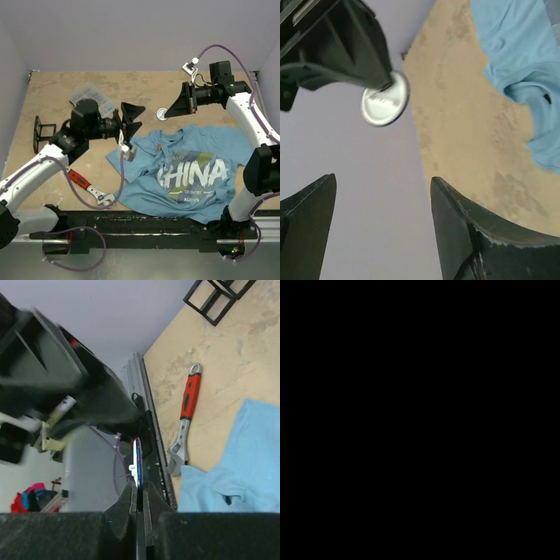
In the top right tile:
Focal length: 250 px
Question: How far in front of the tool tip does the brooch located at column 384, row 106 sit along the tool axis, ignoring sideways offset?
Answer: 5.9 centimetres.

